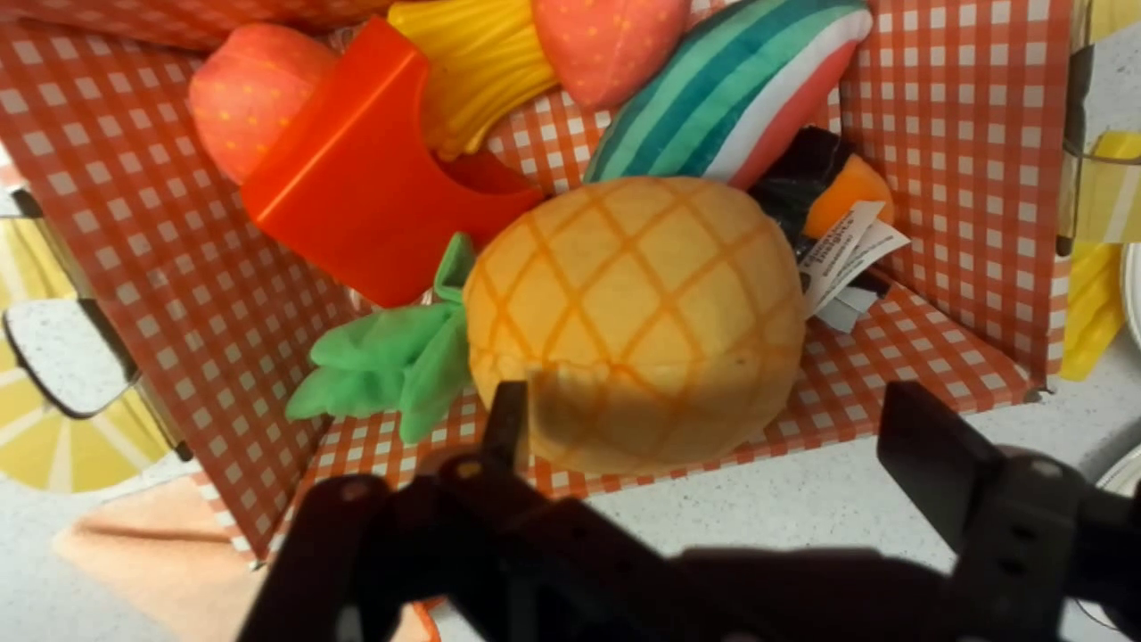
The breadth of the pineapple is about 9.0 centimeters.
In terms of distance to the camera, between the pineapple and the watermelon slice the larger belongs to the watermelon slice.
The pineapple at [632, 303] lies at a distance from the watermelon slice at [712, 98] of about 7.7 centimeters.
